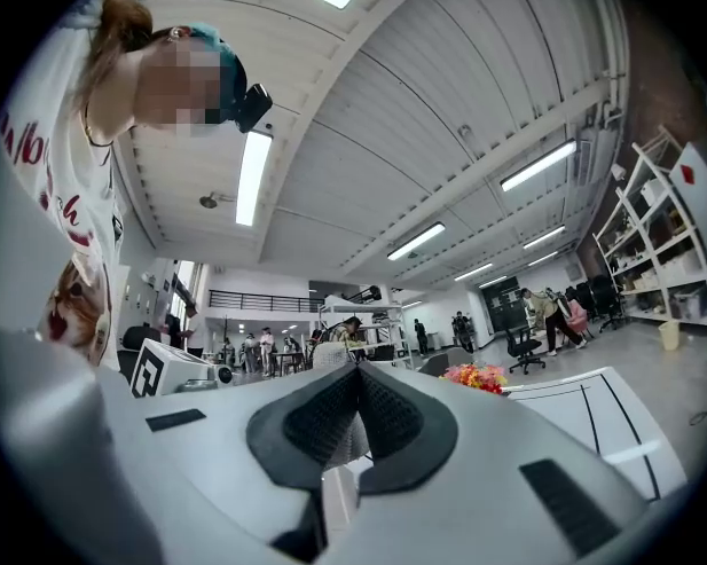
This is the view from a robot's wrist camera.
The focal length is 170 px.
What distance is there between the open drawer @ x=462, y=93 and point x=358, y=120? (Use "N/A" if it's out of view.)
N/A
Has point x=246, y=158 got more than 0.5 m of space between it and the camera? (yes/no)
Yes.
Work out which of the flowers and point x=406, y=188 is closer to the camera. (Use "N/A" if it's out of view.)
The flowers.
